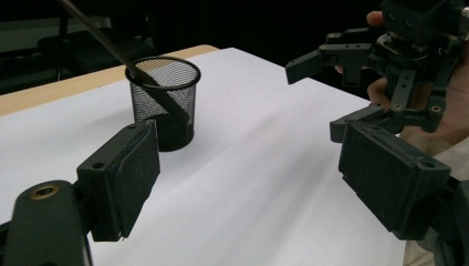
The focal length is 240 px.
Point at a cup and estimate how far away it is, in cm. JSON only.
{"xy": [163, 102], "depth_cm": 27.8}
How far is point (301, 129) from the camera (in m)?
0.420
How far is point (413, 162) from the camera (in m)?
0.069
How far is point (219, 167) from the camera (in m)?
0.318
